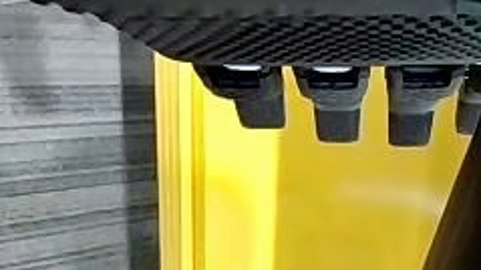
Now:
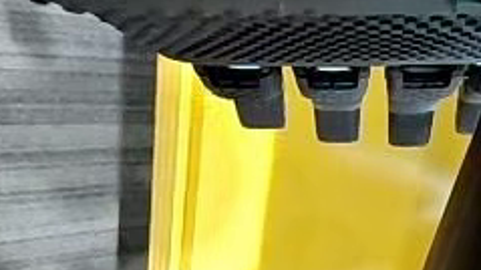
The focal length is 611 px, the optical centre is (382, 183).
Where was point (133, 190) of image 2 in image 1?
[142, 246]
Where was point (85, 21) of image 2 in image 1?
[83, 89]
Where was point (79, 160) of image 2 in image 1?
[86, 223]
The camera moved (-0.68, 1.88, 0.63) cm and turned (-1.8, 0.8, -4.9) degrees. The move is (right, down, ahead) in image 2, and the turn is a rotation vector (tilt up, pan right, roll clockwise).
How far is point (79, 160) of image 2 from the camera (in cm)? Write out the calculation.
In image 1: (86, 223)
Lens distortion: small
With the camera's turn undone = (86, 223) rotated by (1.8, -0.8, 4.9) degrees = (74, 178)
Parallax in y = 178 - 160 = 18 px
Pixels from centre = 178 - 183 = -5 px
Depth = (focal length * move down - pixels from centre * move ahead) / parallax = (611 * 1.88 - (-5) * 0.63) / 18 = (1148.68 - (-3.15)) / 18 = 1151.83 / 18 = 64.0 cm
